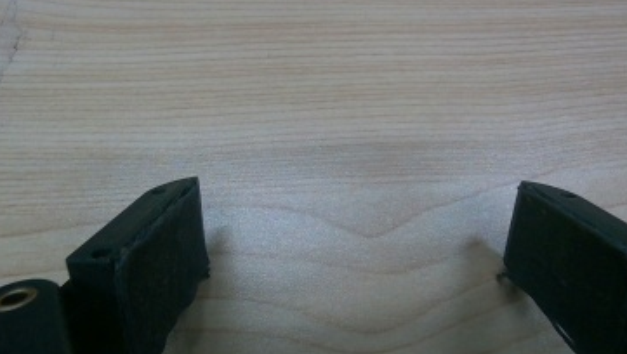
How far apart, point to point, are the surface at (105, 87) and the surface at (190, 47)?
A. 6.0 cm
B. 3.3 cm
B. 3.3 cm
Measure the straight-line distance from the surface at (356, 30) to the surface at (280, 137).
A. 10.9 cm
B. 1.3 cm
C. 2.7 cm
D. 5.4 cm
D. 5.4 cm
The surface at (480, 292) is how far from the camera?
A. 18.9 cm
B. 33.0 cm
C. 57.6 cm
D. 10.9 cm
D. 10.9 cm
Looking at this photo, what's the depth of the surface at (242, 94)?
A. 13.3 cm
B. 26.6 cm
A. 13.3 cm
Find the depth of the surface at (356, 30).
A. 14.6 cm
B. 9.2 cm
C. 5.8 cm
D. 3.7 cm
A. 14.6 cm
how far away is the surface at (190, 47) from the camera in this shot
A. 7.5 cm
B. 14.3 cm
B. 14.3 cm
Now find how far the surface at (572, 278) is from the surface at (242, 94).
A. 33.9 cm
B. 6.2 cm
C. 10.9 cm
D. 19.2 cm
C. 10.9 cm
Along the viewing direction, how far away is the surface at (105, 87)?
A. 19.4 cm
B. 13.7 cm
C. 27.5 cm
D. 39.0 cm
B. 13.7 cm
